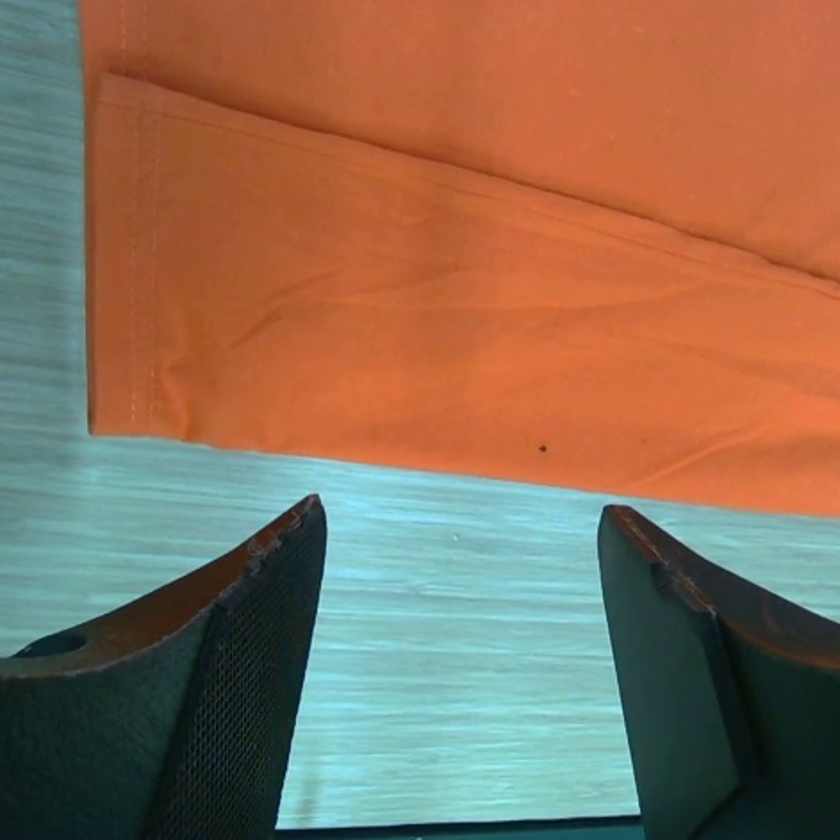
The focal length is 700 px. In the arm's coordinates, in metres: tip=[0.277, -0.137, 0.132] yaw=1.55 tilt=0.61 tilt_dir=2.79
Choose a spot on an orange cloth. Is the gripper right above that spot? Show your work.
Orange cloth: at (484, 275)
Where the gripper would land: (397, 386)
Gap right in the image ~ 0.032 m
Gap up in the image ~ 0.040 m
Image right, in the arm's axes = (cos(yaw), sin(yaw)) = (cos(1.55), sin(1.55)) = (0.021, 1.000)
Image up, in the arm's axes = (-sin(yaw), cos(yaw)) = (-1.000, 0.021)
Move = gap right * image right + gap up * image up = 0.032 * (0.021, 1.000) + 0.040 * (-1.000, 0.021) = (-0.039, 0.033) m
Goal = tip + move = (0.277, -0.137) + (-0.039, 0.033) = (0.238, -0.104) m
Length of the move = sqrt((-0.039)**2 + 0.033**2) = 0.051 m
Lined up (within 0.02 m)? 0.051 >= 0.02, so no
